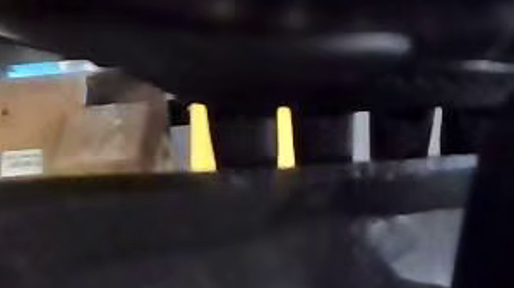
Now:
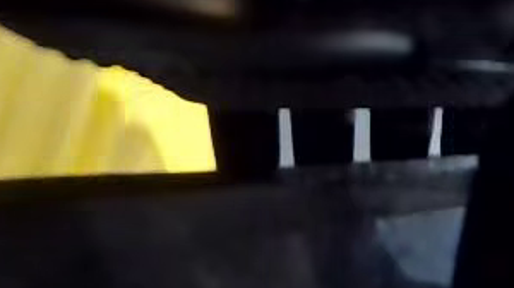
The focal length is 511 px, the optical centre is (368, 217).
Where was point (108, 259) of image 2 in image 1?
moved
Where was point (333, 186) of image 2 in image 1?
moved
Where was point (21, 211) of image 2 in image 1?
on the gripper
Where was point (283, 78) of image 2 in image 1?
on the gripper
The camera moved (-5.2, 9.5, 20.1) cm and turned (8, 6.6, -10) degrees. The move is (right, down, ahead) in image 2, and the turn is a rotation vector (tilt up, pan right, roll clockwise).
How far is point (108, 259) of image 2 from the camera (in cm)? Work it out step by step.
Match in image 1: it moved, so can't triangulate
Estimated depth ≈ 9.9 cm
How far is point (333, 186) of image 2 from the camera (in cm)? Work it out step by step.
Match in image 1: it moved, so can't triangulate
Estimated depth ≈ 10.3 cm
